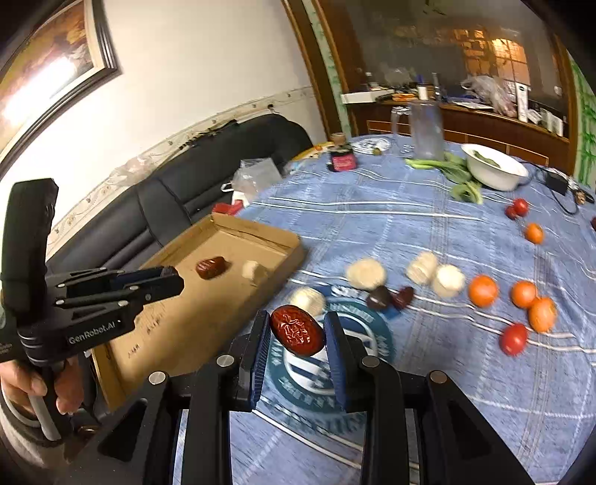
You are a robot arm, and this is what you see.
The glossy red date @ (297, 333) and the spot at (432, 337) are 14.7 cm apart.
The straight-line distance between the blue tablecloth @ (373, 224) and the spot at (208, 283) is 25.0 cm.
The glossy red date @ (297, 333) appears at a camera distance of 10.8 cm.
